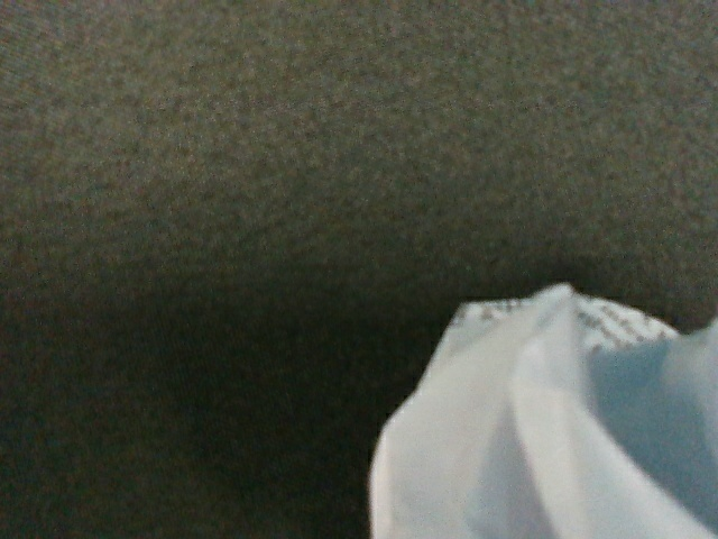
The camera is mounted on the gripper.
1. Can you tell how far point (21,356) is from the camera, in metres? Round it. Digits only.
0.09
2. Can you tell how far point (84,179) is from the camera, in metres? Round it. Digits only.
0.09
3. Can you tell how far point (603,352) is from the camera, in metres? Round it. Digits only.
0.07
